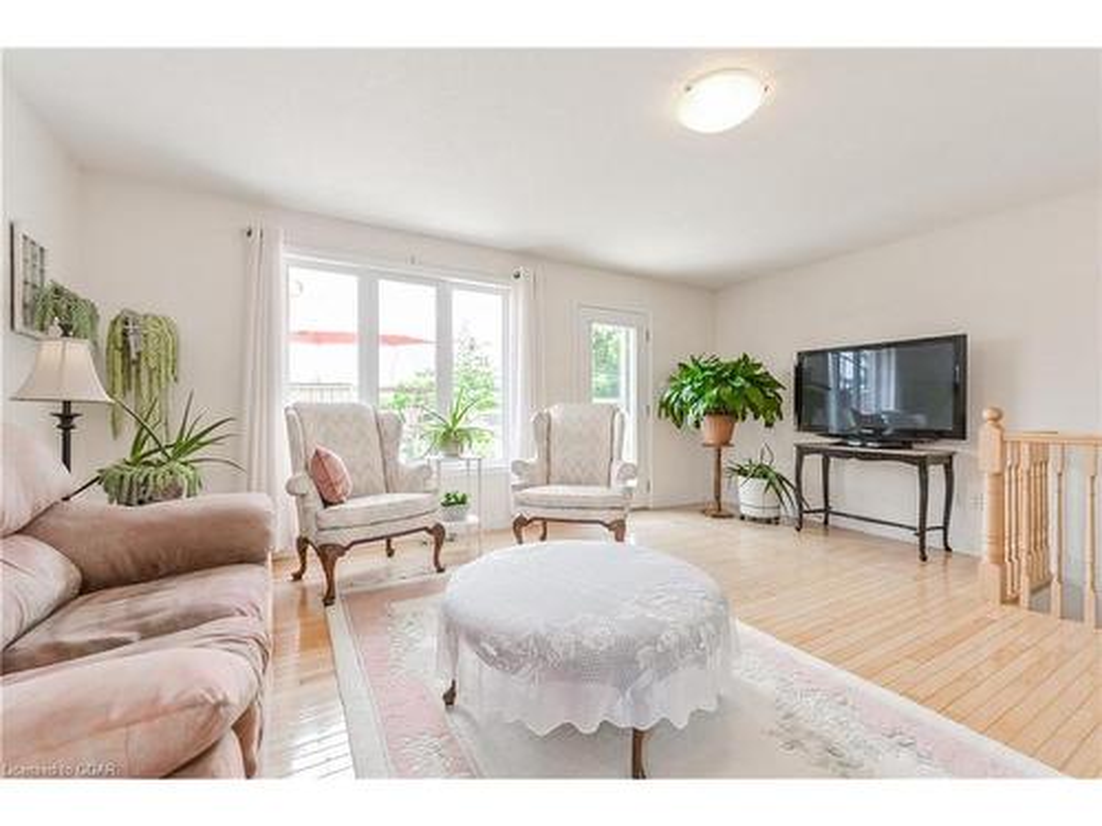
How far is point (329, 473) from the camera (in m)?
2.564
